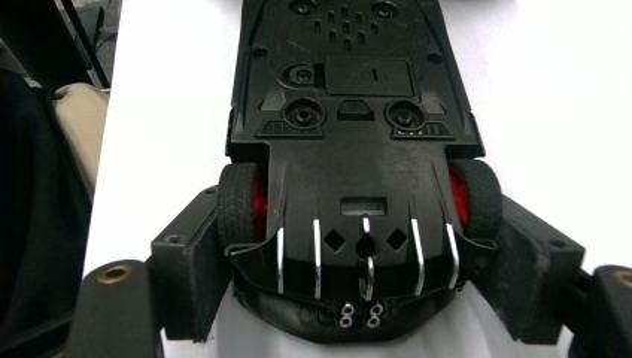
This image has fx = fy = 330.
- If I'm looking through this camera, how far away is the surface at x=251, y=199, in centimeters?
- around 6.9 cm
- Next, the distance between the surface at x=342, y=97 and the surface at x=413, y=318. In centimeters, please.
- around 5.6 cm
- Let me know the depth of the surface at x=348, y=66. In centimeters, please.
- around 8.2 cm
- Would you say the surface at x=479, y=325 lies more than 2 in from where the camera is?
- yes
